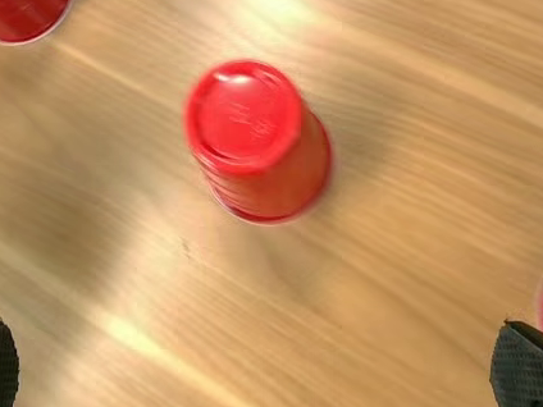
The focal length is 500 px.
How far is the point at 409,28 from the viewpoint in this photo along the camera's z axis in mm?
365

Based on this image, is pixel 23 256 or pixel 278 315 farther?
pixel 23 256

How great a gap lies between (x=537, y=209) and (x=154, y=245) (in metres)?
0.268

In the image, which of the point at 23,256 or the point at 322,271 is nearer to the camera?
the point at 322,271

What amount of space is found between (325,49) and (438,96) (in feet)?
0.293

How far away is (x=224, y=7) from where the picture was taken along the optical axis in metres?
0.383

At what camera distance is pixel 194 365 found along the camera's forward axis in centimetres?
35.4

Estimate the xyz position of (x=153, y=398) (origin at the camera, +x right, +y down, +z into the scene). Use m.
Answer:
(-0.083, 0.137, 0.354)

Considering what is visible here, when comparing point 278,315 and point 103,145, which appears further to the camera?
point 103,145

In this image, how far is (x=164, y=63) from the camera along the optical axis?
0.384 m

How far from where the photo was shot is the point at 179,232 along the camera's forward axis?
0.367 metres

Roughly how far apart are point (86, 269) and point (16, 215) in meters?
0.074

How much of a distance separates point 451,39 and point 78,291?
0.332 m

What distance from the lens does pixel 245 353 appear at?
1.152 feet

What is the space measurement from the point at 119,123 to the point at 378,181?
20.2 cm

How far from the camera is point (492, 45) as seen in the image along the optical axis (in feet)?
1.168

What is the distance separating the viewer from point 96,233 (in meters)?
0.374

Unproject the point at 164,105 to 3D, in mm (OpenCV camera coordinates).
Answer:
(-83, -76, 379)

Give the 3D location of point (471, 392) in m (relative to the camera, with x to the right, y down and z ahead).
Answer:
(0.129, 0.121, 0.333)

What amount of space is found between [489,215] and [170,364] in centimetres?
24.3

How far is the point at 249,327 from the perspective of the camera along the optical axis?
0.353 metres
